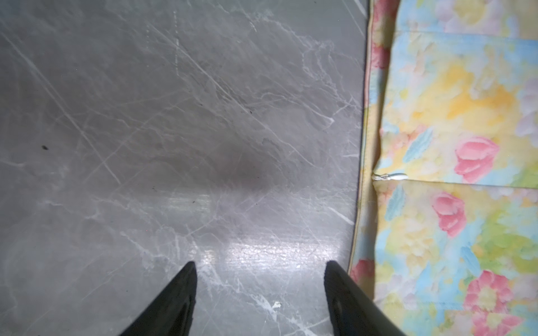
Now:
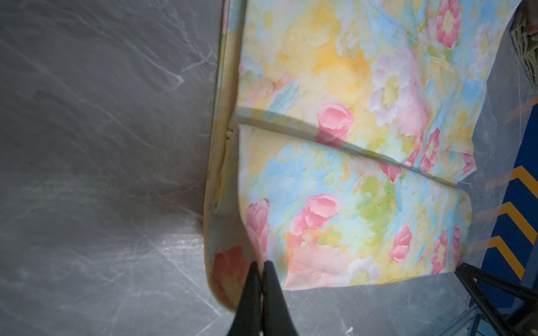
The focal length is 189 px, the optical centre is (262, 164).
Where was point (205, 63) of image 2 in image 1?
[348, 106]
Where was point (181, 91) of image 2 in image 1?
[332, 128]
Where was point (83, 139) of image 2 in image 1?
[280, 163]
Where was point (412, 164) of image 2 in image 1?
out of view
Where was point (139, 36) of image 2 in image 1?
[310, 99]
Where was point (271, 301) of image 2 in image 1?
on the gripper
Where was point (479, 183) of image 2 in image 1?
out of view
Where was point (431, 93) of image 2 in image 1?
out of view
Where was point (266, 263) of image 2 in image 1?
moved
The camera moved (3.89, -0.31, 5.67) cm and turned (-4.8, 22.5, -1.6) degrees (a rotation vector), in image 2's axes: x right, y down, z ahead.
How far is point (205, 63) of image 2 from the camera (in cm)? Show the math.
In image 1: (348, 106)
Lens distortion: small, but non-square pixels can throw off triangulation
Estimated depth: about 10.4 cm
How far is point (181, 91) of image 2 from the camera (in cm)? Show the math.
In image 1: (332, 128)
Lens distortion: small
With the camera's turn undone = (332, 128) rotated by (4.8, -22.5, 1.6) degrees = (256, 115)
Disparity in x = 256 - 181 = 75 px
Pixels from centre = 256 - 262 = -6 px
Depth = (focal length * move right - pixels from centre * move ahead) / disparity = (189 * 3.89 - (-6) * 5.67) / 75 = (735.21 - (-34.02)) / 75 = 769.23 / 75 = 10.3 cm
